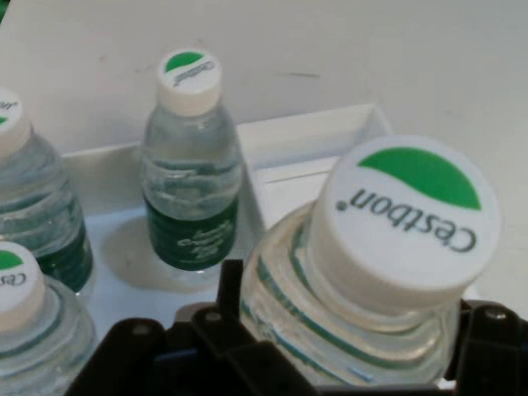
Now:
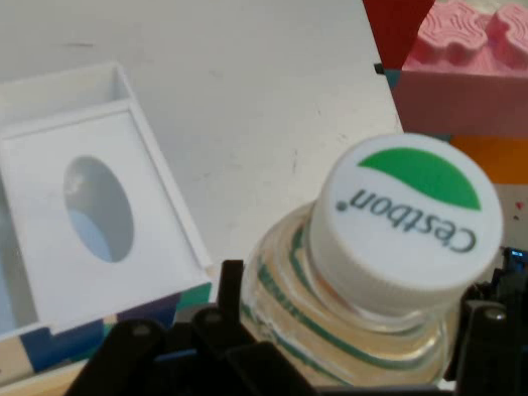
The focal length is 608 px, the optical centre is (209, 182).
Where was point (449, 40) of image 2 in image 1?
out of view
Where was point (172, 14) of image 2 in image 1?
[401, 45]
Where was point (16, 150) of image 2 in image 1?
[275, 197]
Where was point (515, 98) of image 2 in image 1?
out of view
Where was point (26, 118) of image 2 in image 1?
[269, 157]
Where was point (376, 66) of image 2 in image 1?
out of view
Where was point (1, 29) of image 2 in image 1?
[223, 54]
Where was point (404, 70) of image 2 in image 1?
out of view
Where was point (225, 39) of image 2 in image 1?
[462, 76]
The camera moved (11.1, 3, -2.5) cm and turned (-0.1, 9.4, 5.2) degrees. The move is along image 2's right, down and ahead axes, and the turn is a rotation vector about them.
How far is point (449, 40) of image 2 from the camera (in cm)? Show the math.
In image 1: out of view, so can't triangulate
Depth ≈ 98.2 cm
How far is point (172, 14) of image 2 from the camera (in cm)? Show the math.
In image 1: (401, 45)
Lens distortion: small
Without the rotation = (401, 45) rotated by (0.1, -9.4, -5.2) degrees = (283, 37)
Parallax in x = 283 - 172 = 111 px
Pixels from centre = 283 - 209 = 74 px
Depth = (focal length · move right - pixels from centre · move ahead) / parallax = (608 · 11.1 - 74 · (-2.5)) / 111 = (6748.8 - (-185)) / 111 = 6933.8 / 111 = 62.5 cm
